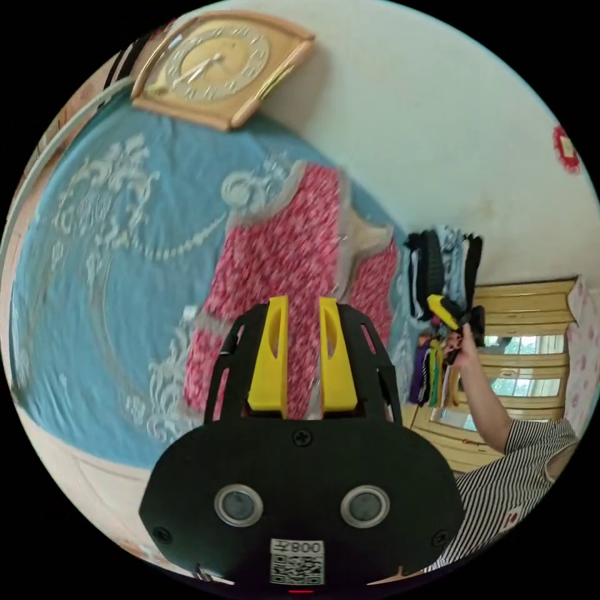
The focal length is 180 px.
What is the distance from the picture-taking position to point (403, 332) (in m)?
0.853

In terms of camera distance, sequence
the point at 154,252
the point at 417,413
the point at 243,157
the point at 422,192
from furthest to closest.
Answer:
the point at 417,413 → the point at 422,192 → the point at 243,157 → the point at 154,252

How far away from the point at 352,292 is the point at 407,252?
619mm

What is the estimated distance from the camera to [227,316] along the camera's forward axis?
340mm

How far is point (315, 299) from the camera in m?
0.441

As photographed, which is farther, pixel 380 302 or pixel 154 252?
pixel 380 302

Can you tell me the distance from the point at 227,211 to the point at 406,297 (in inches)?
35.70

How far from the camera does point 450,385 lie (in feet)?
2.563

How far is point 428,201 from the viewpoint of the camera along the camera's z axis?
2.059ft

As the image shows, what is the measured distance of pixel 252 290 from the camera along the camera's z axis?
36.7 cm

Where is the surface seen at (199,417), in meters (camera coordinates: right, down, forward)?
(-0.225, 0.239, 0.292)

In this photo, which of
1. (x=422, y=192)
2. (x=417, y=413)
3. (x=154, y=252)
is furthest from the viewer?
(x=417, y=413)

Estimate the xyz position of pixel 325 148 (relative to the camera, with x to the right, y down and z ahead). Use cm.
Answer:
(8.3, -60.9, 51.4)

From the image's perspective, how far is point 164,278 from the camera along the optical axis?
10.79 inches

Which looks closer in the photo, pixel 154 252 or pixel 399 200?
pixel 154 252

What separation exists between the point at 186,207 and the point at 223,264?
15.9cm

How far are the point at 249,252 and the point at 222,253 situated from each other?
0.059 meters

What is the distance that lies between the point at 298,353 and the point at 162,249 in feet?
1.243

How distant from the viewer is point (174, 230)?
0.925 feet

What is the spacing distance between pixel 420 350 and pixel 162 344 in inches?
49.59

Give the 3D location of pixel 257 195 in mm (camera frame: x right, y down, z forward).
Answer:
(-120, -282, 392)

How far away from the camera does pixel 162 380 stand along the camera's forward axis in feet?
0.853

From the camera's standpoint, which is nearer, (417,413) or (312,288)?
(312,288)
